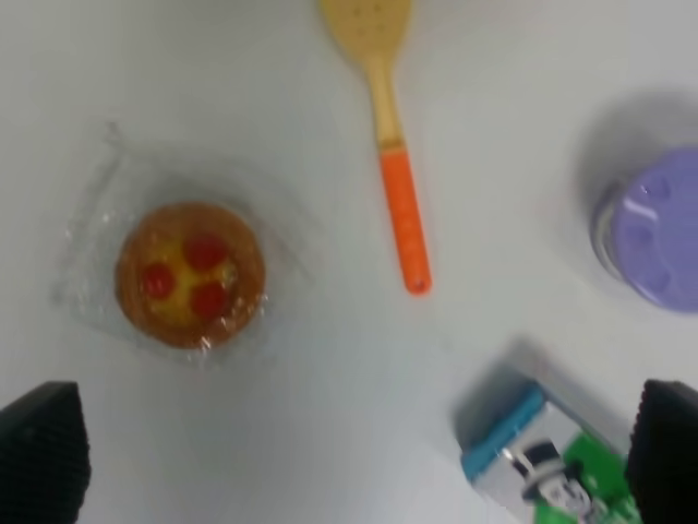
**What lateral and vertical jog brings the TCP onto the line toward the spatula @ column 389, row 143, in mm? Return JSON. Count right and down as positive.**
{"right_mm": 17, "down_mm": -8}

**How far away does the spatula @ column 389, row 143 sit from the point where this was shot, in mm? Return JSON.**
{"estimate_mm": 315}

